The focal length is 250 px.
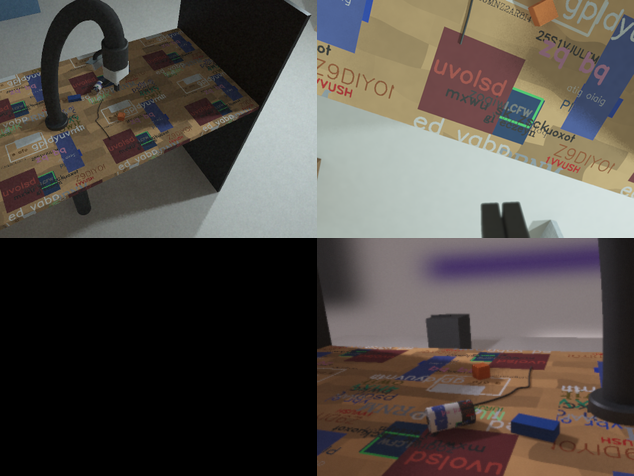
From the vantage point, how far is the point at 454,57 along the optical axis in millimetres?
350

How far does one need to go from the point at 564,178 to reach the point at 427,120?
134.1 centimetres

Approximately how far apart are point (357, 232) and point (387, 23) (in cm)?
166.1

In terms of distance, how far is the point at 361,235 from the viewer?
5.250 ft

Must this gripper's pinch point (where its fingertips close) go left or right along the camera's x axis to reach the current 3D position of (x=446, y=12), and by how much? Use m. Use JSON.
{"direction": "left", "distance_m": 0.048}

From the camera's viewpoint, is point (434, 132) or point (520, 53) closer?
point (520, 53)

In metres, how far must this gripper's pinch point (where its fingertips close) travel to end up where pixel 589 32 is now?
0.339

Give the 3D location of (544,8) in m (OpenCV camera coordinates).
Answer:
(0.086, -0.139, 0.309)

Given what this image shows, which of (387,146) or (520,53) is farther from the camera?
(387,146)

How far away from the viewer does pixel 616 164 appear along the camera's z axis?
16.96 inches

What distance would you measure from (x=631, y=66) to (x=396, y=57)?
34.5 centimetres

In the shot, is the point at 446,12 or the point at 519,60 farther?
the point at 519,60

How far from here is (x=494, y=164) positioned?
1.451 metres

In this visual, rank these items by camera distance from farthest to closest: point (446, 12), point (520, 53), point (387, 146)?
point (387, 146), point (520, 53), point (446, 12)

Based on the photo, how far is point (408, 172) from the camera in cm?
144.4

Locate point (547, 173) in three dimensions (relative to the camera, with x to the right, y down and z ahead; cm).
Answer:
(43.7, 33.0, 149.3)

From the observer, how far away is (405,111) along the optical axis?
0.377m

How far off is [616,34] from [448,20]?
23.9 cm

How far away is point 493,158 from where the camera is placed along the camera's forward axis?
143.7 centimetres

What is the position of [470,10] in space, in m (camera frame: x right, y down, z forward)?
(-0.007, -0.144, 0.326)

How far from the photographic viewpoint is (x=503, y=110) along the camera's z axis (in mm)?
384

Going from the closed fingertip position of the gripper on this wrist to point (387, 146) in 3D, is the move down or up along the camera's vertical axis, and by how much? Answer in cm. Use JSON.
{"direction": "down", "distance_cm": 11.9}

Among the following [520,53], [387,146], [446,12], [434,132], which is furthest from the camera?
[387,146]

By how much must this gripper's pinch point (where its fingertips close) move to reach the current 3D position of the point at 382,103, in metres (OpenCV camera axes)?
(-0.149, -0.059, 0.282)

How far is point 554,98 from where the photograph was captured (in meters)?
0.381

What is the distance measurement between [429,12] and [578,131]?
29.1 cm

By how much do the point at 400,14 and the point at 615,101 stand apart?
0.344 metres
